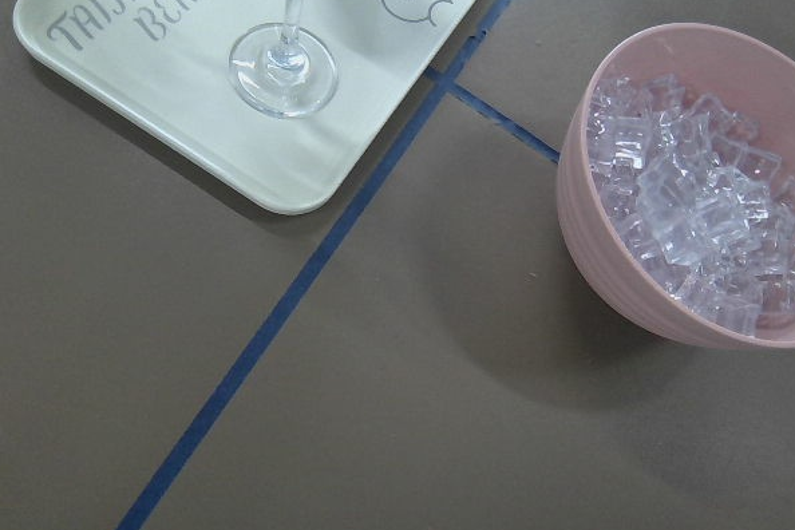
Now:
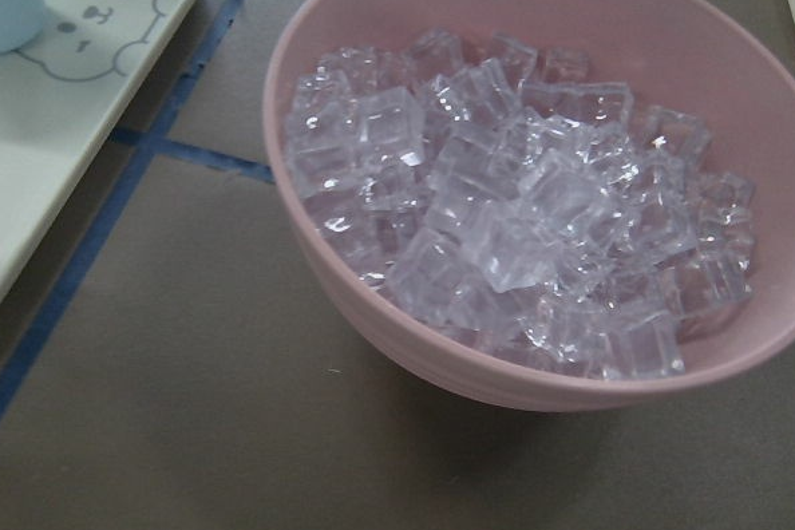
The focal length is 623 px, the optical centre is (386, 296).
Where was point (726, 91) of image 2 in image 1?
out of view
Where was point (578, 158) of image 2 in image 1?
[737, 199]
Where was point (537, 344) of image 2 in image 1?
[682, 298]
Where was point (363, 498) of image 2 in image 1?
[535, 353]
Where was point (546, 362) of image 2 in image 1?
[685, 309]
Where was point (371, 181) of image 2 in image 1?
[612, 172]
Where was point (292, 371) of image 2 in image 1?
[509, 266]
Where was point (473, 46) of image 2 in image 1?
[690, 95]
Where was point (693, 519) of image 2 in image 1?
[716, 431]
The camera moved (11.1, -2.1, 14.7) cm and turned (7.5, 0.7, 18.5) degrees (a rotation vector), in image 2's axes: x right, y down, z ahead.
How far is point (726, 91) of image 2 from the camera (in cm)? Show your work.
Same point in image 1: out of view, so can't triangulate
Depth ~ 25.5 cm
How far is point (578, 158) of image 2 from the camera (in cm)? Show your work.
Same point in image 1: (737, 199)
Lens distortion: small
Corrected for the turn = (737, 199) rotated by (-7.5, -0.7, -18.5) degrees = (685, 179)
Parallax in x = 685 - 578 = 107 px
Pixels from centre = 685 - 386 = 299 px
Depth = (focal length * move right - pixels from centre * move ahead) / parallax = (623 * 11.1 - 299 * 14.7) / 107 = (6915.3 - 4395.3) / 107 = 2520 / 107 = 23.6 cm
